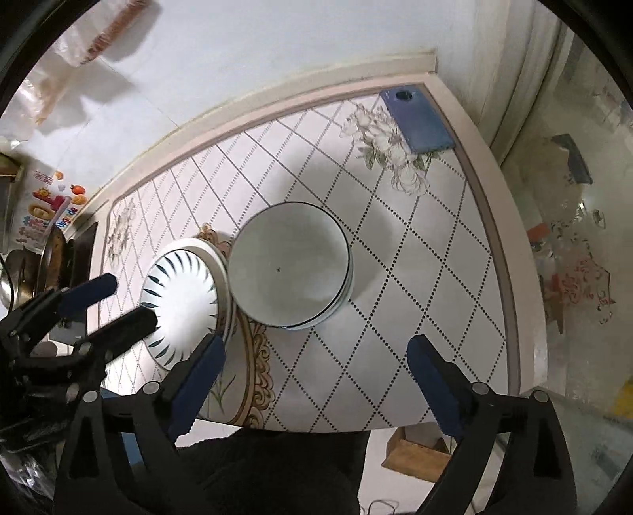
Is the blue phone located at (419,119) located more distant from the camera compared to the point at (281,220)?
Yes
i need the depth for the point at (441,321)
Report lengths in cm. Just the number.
24.8
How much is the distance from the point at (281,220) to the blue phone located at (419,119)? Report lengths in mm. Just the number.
280
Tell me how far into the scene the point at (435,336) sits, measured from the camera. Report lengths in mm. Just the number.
247
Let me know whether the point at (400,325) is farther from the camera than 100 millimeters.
Yes
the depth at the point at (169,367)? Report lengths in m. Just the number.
0.289
